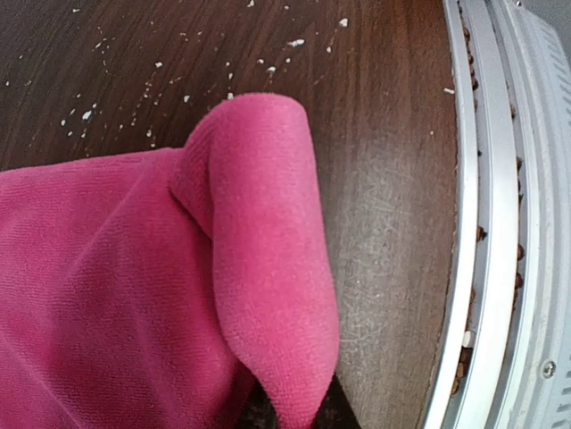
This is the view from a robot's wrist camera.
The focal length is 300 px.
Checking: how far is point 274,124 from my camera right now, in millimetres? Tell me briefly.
Point 274,124 has a depth from the camera of 78 mm.
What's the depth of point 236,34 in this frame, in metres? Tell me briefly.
The depth of point 236,34 is 0.132 m.
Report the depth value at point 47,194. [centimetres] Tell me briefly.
Looking through the camera, point 47,194 is about 9.6 cm away.
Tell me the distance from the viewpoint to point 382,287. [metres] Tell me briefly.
The depth of point 382,287 is 0.117 m.
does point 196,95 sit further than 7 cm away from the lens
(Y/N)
Y
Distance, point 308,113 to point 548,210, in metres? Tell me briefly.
From point 308,113 to point 548,210 it is 0.144 m.
